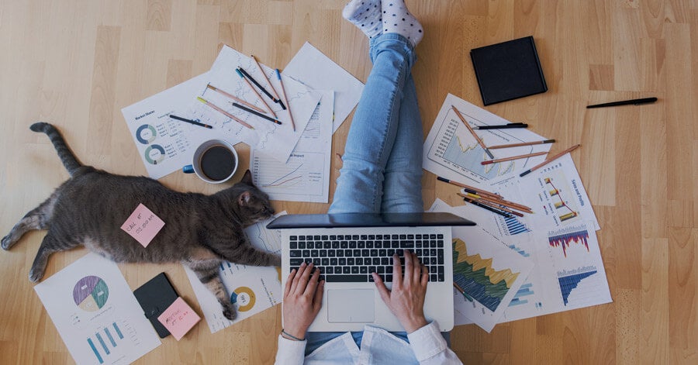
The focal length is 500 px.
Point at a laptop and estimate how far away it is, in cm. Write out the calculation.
Location: (368, 256)
Edge pixels: (282, 256), (451, 270)
Apparent span = sqrt((451 - 282)**2 + (270 - 256)**2) = 170 px
Real span ~ 37.2 cm
Distance = focal length * real span / apparent span = 500 * 37.2 / 170 = 109.4 cm
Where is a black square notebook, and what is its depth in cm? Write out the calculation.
Location: (508, 70)
Edge pixels: (475, 72), (541, 68)
Apparent span = sqrt((541 - 475)**2 + (72 - 68)**2) = 66 px
Real span ~ 17.5 cm
Distance = focal length * real span / apparent span = 500 * 17.5 / 66 = 132.6 cm
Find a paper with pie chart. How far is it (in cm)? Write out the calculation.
Location: (243, 281)
Edge pixels: (209, 328), (285, 213)
Apparent span = sqrt((285 - 209)**2 + (328 - 213)**2) = 138 px
Real span ~ 35.4 cm
Distance = focal length * real span / apparent span = 500 * 35.4 / 138 = 128.3 cm
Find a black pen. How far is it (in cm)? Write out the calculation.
Location: (624, 102)
Edge pixels: (586, 107), (656, 99)
Apparent span = sqrt((656 - 586)**2 + (107 - 99)**2) = 70 px
Real span ~ 18.3 cm
Distance = focal length * real span / apparent span = 500 * 18.3 / 70 = 130.7 cm
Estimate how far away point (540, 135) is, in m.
1.296
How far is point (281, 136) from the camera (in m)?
1.305
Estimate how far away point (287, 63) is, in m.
1.324
